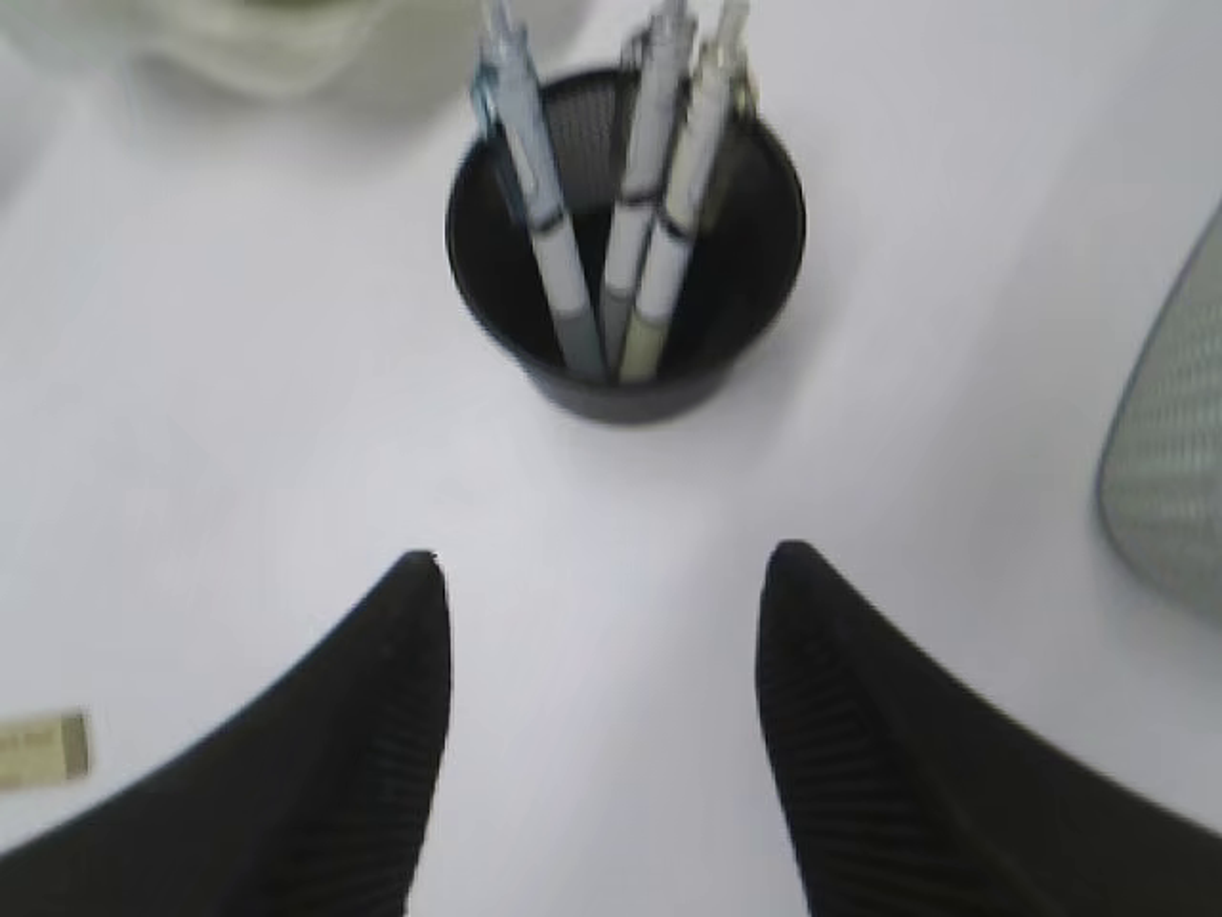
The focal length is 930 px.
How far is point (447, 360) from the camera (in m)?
0.306
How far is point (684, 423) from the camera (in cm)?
30.2
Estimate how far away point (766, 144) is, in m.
0.216
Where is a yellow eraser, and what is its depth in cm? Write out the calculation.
Pixel: (44, 749)
Opposite edges: (37, 719), (47, 784)
Size in pixels = √((47 − 37)² + (784 − 719)²) = 66 px
True size ≈ 2.0 cm
Distance = focal length × true size ÷ size in pixels = 930 × 2.0 ÷ 66 = 28.2 cm
